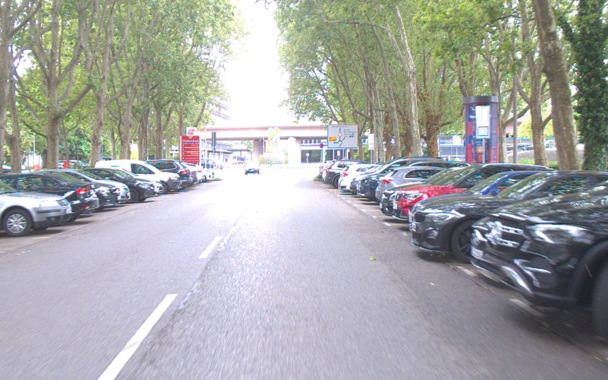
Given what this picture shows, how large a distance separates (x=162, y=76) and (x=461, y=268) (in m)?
40.3

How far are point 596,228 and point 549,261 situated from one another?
479mm

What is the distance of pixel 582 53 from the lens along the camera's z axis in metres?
33.0

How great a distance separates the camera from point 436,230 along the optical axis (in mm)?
10918

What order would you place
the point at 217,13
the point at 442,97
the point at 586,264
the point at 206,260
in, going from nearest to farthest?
1. the point at 586,264
2. the point at 206,260
3. the point at 217,13
4. the point at 442,97

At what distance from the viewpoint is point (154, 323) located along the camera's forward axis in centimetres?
675

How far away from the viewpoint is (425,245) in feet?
37.2

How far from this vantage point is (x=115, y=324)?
21.9ft

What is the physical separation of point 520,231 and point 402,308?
1.55 meters

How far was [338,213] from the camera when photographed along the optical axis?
20597mm

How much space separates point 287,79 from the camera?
214 ft

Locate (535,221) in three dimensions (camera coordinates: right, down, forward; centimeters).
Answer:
(209, 27, 635)

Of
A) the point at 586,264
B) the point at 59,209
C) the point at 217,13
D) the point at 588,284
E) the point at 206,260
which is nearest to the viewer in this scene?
the point at 586,264

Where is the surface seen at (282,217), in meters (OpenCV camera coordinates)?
(-0.59, 0.72, 19.26)

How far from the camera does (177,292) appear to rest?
324 inches

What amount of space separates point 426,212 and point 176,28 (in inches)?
1477

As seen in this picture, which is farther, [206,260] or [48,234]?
[48,234]

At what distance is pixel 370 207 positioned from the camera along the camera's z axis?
78.1 ft

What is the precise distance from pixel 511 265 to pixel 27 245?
10.6 meters

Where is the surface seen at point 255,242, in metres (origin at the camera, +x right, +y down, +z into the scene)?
(-0.92, 0.94, 13.26)

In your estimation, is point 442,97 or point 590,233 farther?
point 442,97

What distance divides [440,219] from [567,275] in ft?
16.2

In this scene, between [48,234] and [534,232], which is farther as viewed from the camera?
[48,234]
